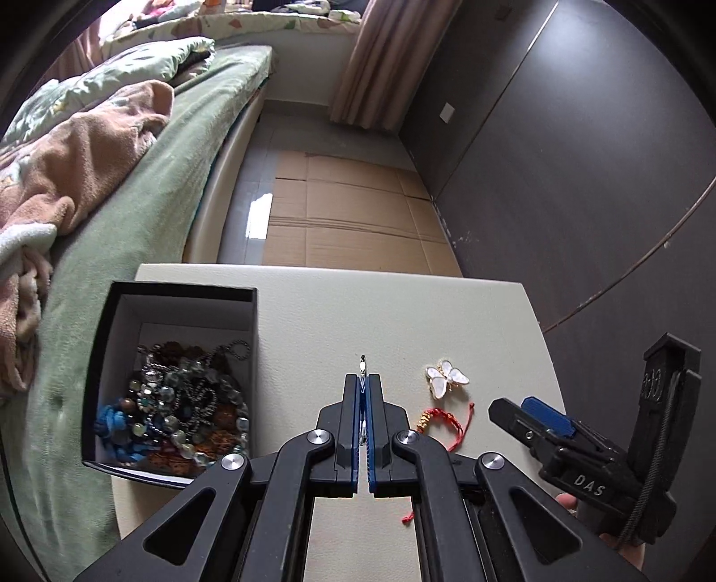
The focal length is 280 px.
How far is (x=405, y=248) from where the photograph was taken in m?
0.951

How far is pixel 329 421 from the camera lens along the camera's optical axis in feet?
0.285

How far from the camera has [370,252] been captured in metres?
0.893

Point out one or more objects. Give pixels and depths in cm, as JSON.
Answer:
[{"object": "black box", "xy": [179, 296], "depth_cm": 14.7}, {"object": "pale table", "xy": [403, 314], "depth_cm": 25.0}]

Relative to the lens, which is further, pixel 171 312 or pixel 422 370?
pixel 422 370

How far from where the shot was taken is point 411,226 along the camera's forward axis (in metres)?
1.023

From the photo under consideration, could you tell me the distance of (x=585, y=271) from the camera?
0.494m

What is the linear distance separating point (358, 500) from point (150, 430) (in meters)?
0.146

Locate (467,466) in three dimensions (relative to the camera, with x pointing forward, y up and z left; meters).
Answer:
(0.067, -0.045, -0.031)

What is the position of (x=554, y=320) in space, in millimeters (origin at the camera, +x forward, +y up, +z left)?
(588, -23, -508)

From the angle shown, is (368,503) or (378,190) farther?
(378,190)

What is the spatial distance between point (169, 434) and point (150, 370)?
4.0 cm

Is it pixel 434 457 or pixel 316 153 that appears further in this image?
pixel 316 153

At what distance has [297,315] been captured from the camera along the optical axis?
21.9 cm

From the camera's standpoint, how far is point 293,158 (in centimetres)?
105.6

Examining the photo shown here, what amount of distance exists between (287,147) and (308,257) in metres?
0.682

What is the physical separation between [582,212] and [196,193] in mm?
827

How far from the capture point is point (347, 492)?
0.063 metres
